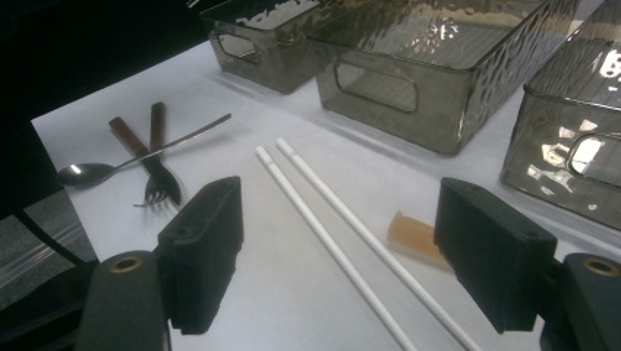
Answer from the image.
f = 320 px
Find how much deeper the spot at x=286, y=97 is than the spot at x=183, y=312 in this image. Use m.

Approx. 0.303 meters.

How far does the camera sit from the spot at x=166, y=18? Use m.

Approx. 1.076 meters.

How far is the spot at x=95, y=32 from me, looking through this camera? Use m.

Approx. 1.009 meters.

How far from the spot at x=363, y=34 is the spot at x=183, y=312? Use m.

Approx. 0.341 meters.

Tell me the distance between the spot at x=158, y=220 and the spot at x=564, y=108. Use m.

Approx. 0.287 meters.

